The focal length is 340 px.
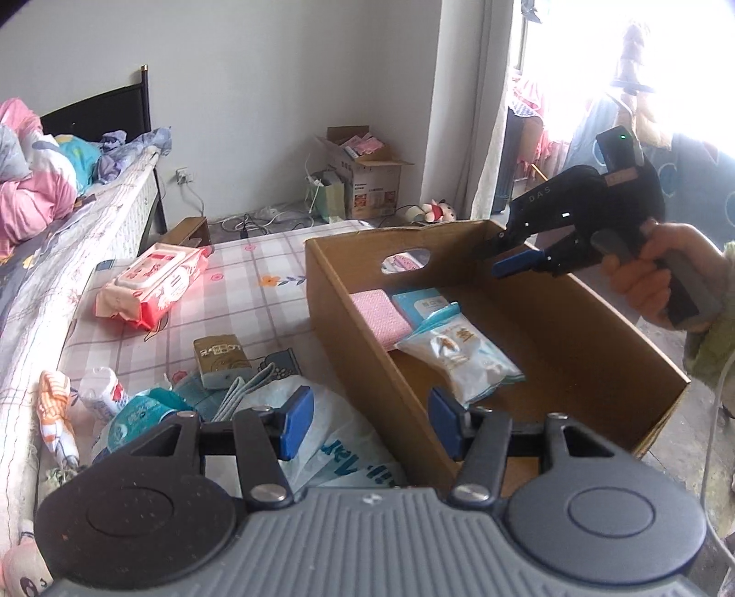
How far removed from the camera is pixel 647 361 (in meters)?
0.29

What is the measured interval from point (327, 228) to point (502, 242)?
1.599 ft

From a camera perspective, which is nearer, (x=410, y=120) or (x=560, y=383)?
(x=560, y=383)

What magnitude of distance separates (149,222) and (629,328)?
1623 mm

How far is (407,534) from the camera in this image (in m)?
0.05

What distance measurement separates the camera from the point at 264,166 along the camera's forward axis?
1.80 metres

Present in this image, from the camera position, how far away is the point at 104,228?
613 millimetres

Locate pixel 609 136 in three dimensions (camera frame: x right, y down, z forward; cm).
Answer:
(20.1, -14.9, 20.7)

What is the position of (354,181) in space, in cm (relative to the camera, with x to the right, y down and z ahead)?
(-8.7, -69.6, 172.5)

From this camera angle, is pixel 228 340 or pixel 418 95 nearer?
pixel 228 340

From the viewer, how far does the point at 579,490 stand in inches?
2.11

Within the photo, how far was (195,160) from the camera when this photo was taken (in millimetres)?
1595

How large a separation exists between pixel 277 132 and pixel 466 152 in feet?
3.48

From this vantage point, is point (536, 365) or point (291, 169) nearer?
point (536, 365)

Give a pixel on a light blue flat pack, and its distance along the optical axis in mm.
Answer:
[421,303], 463 mm

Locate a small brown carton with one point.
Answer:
(221, 358)

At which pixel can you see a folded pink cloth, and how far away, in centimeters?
[381, 312], 43.1 centimeters

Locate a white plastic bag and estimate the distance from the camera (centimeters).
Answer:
(336, 441), 21.8 centimeters

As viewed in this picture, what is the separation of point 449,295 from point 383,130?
1669 mm

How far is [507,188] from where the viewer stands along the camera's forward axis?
2008 mm

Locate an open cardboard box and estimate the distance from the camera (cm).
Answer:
[349, 349], 31.6 cm

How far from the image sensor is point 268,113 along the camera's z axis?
1625 millimetres
